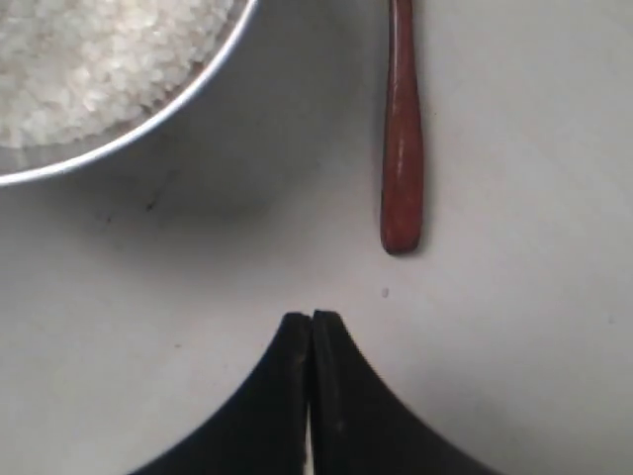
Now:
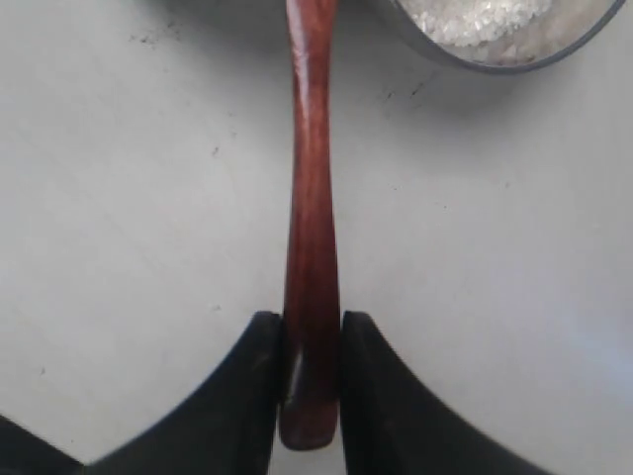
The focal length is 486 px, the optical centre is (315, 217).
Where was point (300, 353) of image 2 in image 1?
moved
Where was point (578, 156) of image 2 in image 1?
[502, 220]
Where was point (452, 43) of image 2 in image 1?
[51, 139]
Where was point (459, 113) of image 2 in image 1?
[241, 214]
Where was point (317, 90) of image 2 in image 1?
moved
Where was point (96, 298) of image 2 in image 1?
out of view
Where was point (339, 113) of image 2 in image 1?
[34, 266]
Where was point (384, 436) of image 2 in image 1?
on the gripper
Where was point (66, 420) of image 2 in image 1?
out of view
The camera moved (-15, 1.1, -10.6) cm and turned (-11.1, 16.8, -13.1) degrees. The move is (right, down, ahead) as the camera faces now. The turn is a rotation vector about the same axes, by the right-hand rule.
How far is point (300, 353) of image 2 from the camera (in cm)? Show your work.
In image 1: it moved, so can't triangulate
Depth by eye ≈ 10.6 cm
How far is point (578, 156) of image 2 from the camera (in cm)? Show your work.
In image 1: (502, 220)
Lens distortion: small
Corrected for the turn = (502, 220) rotated by (11.1, -16.8, 13.1) degrees = (358, 152)
Shift in x = 358 - 578 = -220 px
Pixels from centre = 358 - 315 = 43 px
Depth = (focal length * move right - pixels from centre * move ahead) / shift = (486 * (-15) - 43 * (-10.6)) / (-220) = (-7290 - (-455.8)) / (-220) = -6834.2 / (-220) = 31.1 cm
